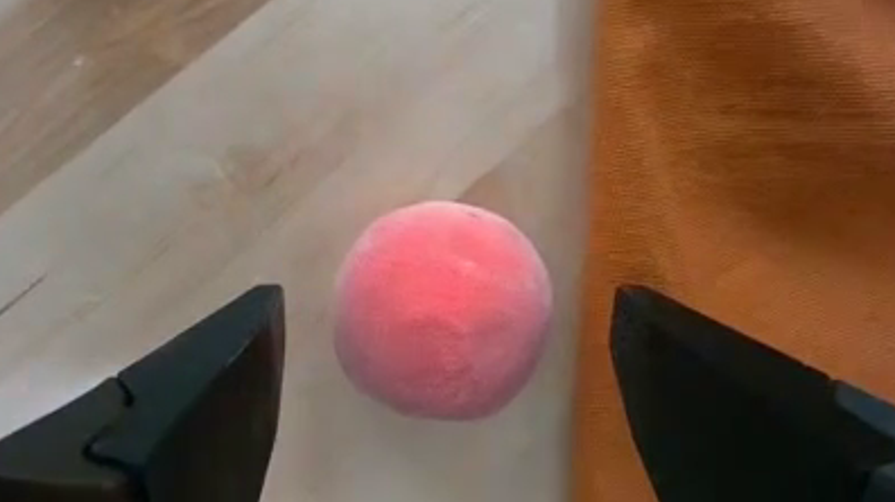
Q: From the camera's view, to reach the orange cloth @ 855,89, which way must the pink ball travel horizontally?
A: Right.
Q: In the photo, compared with the pink ball, is the orange cloth @ 855,89 down or up?
A: Up.
